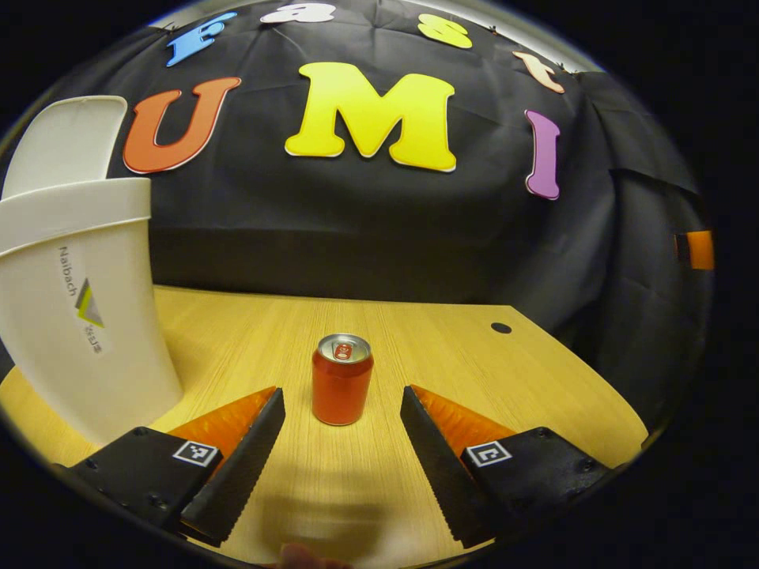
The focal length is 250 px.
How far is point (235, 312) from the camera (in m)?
0.46
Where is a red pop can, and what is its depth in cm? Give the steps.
Position in the image: (341, 356)
Endpoints: (312, 379), (369, 379)
Size in pixels = 369 - 312 = 57 px
Physical size ≈ 5.2 cm
Distance from the camera = focal length * physical size / size in pixels = 250 * 5.2 / 57 = 22.8 cm
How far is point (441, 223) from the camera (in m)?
0.48
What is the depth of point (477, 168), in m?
0.43
